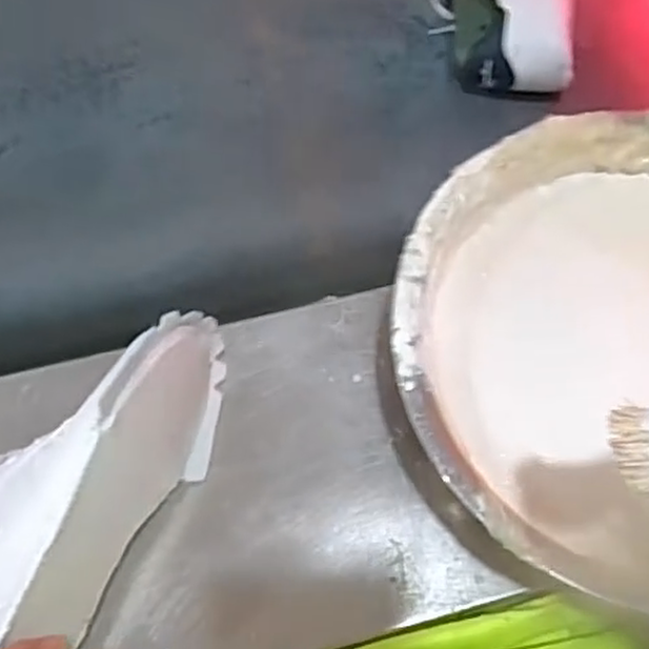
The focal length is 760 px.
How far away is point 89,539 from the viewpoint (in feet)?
1.453

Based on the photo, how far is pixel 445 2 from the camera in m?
0.742

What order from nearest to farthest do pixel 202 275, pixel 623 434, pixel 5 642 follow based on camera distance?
1. pixel 623 434
2. pixel 5 642
3. pixel 202 275

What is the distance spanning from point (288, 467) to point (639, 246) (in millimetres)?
293

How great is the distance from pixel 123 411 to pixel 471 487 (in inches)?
7.98

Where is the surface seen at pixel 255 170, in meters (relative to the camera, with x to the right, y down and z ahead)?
(-0.060, -0.133, 0.672)

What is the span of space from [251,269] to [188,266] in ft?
0.172

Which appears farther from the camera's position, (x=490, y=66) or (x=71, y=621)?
(x=490, y=66)

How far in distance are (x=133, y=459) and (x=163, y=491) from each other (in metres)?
0.050

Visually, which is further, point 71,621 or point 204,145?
point 204,145

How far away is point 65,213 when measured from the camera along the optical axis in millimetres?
658

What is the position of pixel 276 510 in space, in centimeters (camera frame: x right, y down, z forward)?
(-3.2, 12.5, 50.6)

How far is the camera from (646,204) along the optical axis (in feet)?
1.771

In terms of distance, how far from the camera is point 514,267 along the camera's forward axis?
0.522 m

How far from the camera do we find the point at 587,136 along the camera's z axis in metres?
0.526

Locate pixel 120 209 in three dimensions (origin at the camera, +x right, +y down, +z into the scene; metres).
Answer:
(-0.173, -0.097, 0.661)

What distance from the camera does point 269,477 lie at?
51.8 cm

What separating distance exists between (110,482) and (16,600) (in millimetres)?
77

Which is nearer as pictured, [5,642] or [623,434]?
[623,434]

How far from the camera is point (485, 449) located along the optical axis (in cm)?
46.2

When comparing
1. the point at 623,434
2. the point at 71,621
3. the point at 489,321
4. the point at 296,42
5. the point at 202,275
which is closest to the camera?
the point at 623,434

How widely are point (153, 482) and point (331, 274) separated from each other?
0.220 m

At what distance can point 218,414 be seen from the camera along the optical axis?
53.4 centimetres
